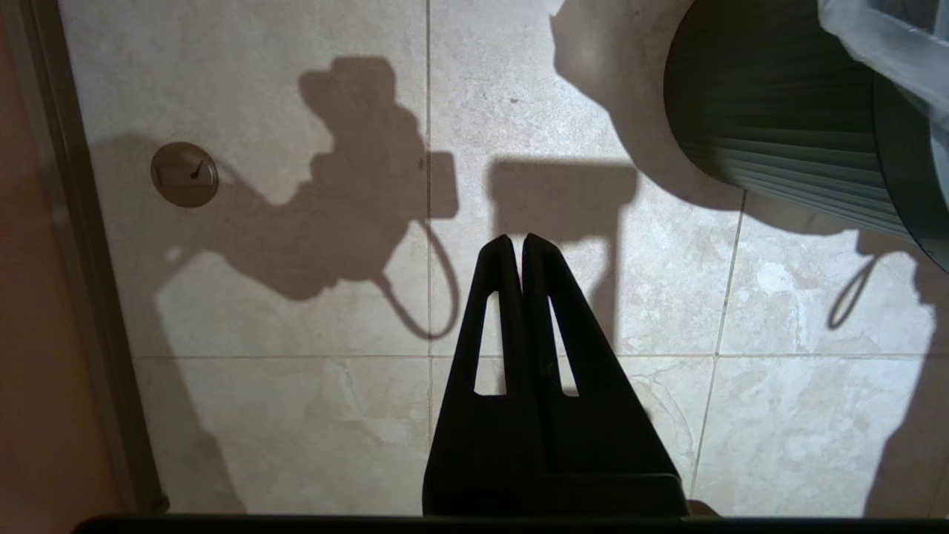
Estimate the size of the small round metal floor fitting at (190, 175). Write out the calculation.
True span ≈ 5.9 cm
Edge pixels: (151, 175), (217, 175)
Span in pixels = 217 - 151 = 66 px
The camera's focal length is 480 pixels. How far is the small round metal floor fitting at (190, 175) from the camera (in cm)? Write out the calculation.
Distance = focal length × true span / span in pixels = 480 × 5.9 / 66 = 42.9 cm
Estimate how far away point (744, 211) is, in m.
0.468
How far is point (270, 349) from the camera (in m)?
0.491
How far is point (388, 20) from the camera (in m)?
0.413
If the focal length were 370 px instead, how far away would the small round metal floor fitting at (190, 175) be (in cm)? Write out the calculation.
Distance = focal length × true span / span in pixels = 370 × 5.9 / 66 = 33.1 cm
